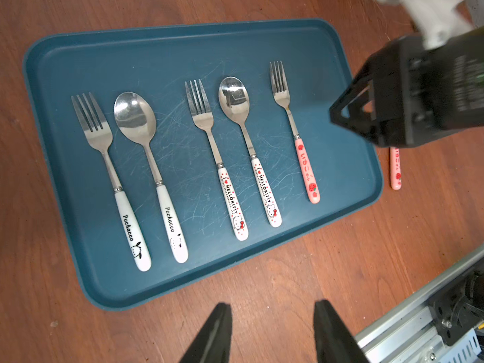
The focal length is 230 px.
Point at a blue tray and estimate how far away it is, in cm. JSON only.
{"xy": [172, 50], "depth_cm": 27.0}
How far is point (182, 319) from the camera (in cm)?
24.2
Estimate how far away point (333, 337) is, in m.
0.07
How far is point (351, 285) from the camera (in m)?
0.31
